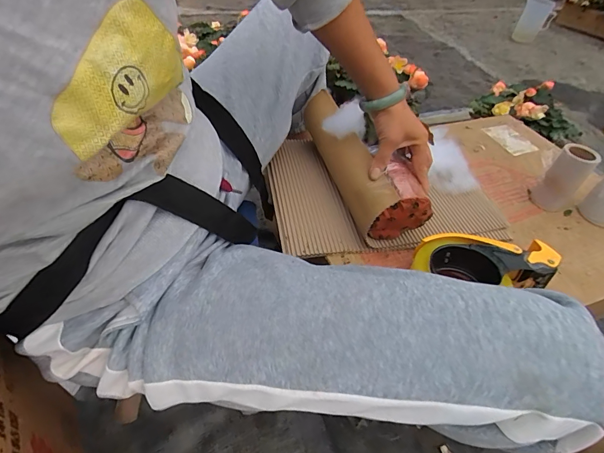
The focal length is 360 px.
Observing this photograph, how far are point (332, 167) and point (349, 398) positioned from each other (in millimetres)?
363

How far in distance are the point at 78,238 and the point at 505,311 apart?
0.304 m

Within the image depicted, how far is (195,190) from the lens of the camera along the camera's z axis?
311 mm

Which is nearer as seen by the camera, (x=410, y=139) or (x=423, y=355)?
(x=423, y=355)

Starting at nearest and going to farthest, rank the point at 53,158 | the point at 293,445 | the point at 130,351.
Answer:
the point at 53,158, the point at 130,351, the point at 293,445

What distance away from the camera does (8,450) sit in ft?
0.936

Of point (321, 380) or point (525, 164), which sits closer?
point (321, 380)

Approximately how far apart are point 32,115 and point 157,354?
8.13 inches

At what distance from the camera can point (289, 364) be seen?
0.860ft

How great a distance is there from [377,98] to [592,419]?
341 mm

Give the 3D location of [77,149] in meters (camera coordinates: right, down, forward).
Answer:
(-0.112, -0.039, 0.179)

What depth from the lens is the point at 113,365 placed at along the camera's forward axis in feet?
0.997

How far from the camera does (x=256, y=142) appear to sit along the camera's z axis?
49.0cm

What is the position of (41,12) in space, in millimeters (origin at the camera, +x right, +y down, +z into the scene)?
(-115, -94, 157)

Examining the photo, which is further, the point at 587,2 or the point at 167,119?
the point at 587,2

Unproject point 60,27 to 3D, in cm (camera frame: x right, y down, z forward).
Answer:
(-11.1, -9.1, 16.4)

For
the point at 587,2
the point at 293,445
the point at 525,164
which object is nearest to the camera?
the point at 293,445

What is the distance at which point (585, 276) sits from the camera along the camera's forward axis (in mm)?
518

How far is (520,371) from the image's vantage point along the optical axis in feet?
0.707

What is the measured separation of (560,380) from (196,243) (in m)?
0.280

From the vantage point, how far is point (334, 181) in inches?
21.51

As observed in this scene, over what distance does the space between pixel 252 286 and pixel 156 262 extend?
8.4 centimetres

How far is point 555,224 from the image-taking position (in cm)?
57.7
